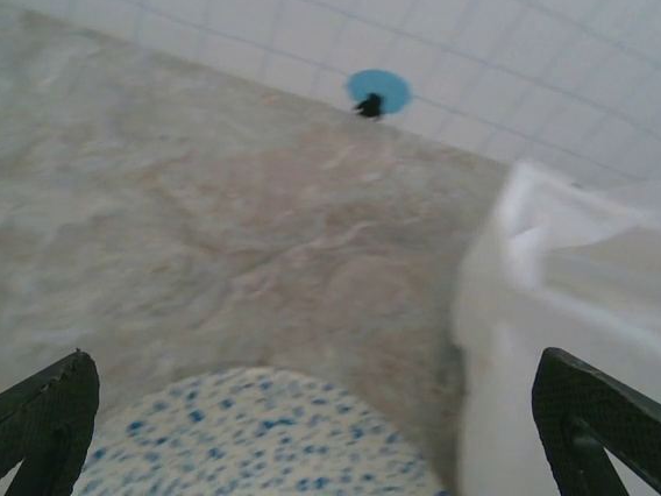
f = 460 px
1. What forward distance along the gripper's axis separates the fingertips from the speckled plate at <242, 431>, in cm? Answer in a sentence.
The forward distance from the fingertips along the gripper's pointing direction to the speckled plate at <242, 431> is 11.4 centimetres.
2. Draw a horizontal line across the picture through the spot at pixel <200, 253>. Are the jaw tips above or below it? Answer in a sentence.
In the picture, the jaw tips are below the spot at pixel <200, 253>.
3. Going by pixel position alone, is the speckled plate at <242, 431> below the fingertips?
Yes.
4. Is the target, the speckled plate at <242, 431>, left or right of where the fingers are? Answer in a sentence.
Horizontally, the speckled plate at <242, 431> is offset from the gripper to the left.
